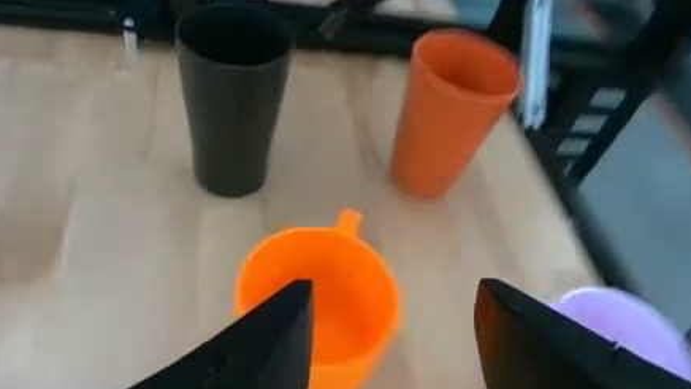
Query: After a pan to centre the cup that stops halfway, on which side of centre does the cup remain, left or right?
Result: Left
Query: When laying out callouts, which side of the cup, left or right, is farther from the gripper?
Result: Left
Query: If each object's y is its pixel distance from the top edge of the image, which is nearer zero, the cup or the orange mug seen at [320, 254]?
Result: The cup
